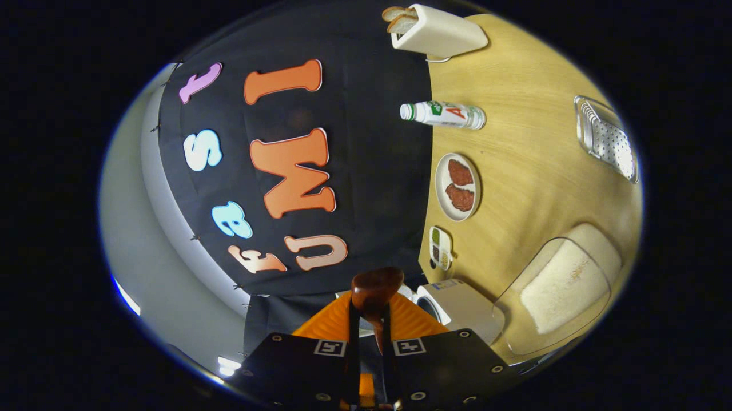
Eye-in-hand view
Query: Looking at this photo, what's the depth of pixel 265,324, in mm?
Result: 940 millimetres
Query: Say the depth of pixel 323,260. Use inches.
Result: 34.6 inches
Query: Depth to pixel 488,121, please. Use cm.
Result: 29.5 centimetres
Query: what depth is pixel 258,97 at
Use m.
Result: 0.462 metres
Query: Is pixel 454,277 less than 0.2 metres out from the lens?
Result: no
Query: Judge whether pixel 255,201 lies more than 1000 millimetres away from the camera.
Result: no
